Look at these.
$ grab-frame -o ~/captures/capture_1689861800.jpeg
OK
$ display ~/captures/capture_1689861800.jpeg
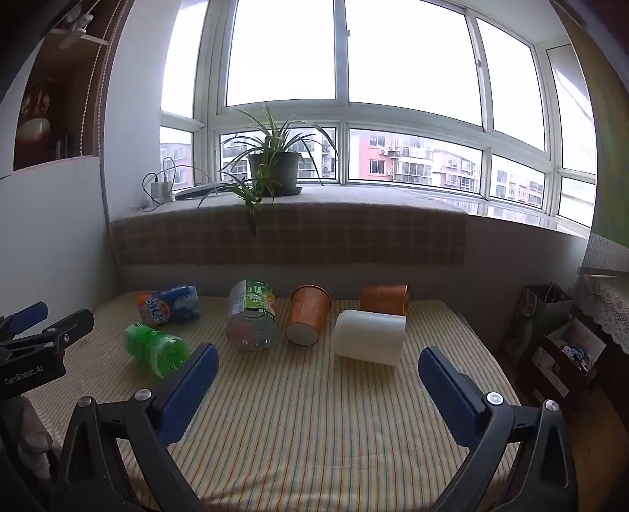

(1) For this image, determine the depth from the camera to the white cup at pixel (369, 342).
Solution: 0.310 m or so.
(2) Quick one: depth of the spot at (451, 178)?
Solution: The spot at (451, 178) sits about 1.208 m away.
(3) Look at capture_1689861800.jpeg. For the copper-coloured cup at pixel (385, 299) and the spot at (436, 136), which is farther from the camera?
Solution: That would be the spot at (436, 136).
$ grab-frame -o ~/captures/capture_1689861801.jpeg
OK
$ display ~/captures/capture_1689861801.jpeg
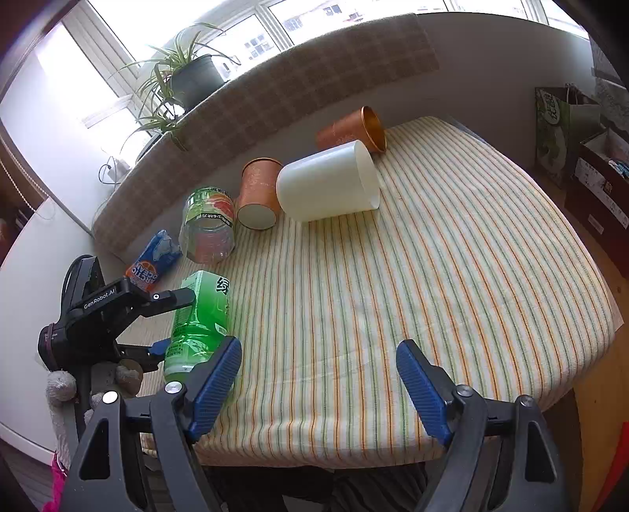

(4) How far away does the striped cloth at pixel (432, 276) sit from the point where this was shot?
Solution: The striped cloth at pixel (432, 276) sits about 0.176 m away.
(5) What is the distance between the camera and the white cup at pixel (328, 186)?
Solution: 0.218 m, roughly.
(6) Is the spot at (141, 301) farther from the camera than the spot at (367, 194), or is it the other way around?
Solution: The spot at (367, 194), I'd say.
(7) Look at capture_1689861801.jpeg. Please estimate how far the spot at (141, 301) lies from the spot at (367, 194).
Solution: Estimated: 0.218 m.
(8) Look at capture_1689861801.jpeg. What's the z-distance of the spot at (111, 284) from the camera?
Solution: About 0.138 m from the camera.
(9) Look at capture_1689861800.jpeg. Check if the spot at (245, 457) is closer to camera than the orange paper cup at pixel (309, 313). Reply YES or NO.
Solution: YES.
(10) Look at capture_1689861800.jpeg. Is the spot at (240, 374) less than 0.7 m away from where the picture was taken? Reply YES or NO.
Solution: YES.
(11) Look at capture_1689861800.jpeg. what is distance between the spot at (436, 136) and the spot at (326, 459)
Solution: About 1.472 m apart.
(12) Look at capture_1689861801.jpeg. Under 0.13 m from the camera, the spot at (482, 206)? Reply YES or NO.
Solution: NO.
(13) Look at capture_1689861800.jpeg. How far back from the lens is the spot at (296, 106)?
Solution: I'd say 1.013 m.
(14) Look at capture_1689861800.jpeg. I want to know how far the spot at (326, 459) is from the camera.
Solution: Close to 0.199 m.
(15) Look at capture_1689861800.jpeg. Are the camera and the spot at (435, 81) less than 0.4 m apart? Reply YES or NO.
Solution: NO.
